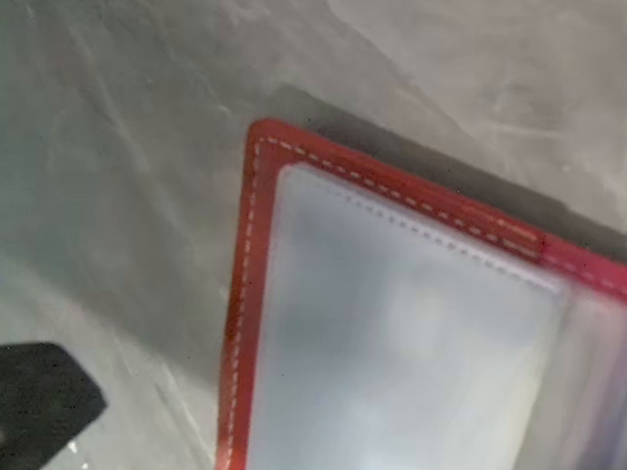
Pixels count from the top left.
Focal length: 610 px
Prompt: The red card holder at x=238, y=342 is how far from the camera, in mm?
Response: Approx. 136 mm

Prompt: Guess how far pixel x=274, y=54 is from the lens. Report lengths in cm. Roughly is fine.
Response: Approx. 12 cm

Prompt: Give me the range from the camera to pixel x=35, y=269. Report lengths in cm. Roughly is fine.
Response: Approx. 20 cm

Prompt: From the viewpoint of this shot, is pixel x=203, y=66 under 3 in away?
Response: No

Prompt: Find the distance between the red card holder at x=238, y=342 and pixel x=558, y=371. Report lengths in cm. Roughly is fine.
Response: Approx. 7 cm

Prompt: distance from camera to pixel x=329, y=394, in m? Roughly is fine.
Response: Approx. 0.12 m

